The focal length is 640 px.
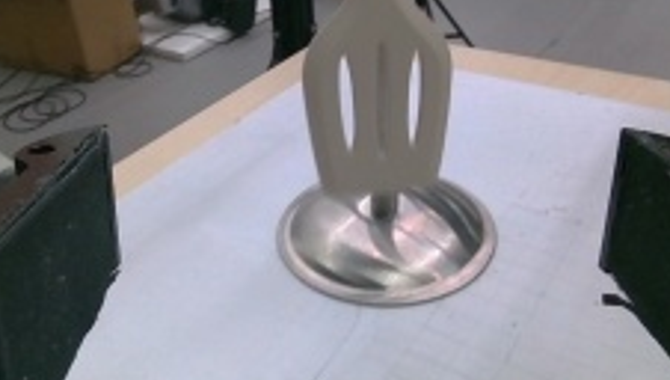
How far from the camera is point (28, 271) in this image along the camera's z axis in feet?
0.23

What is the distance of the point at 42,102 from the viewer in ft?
6.75

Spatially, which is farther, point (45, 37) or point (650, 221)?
point (45, 37)

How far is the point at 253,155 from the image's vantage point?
54.8 centimetres

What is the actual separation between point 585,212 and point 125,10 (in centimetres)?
210.1

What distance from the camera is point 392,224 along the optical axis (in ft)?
1.48

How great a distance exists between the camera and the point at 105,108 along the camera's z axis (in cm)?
200.3

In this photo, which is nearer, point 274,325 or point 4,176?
point 274,325

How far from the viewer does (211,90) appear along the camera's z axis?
6.733 feet

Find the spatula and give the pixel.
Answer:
(380,90)

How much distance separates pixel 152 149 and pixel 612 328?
0.41m

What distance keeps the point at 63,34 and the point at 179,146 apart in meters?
1.78

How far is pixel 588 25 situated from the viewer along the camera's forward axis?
2.41 m

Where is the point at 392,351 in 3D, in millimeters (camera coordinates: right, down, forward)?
(31, 89, 369)

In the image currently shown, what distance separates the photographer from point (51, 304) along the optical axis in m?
0.08

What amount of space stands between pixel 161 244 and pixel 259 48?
196.9 cm

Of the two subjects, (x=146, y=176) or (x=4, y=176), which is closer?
(x=146, y=176)

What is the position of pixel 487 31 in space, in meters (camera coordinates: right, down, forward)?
(0.576, -0.606, 2.437)
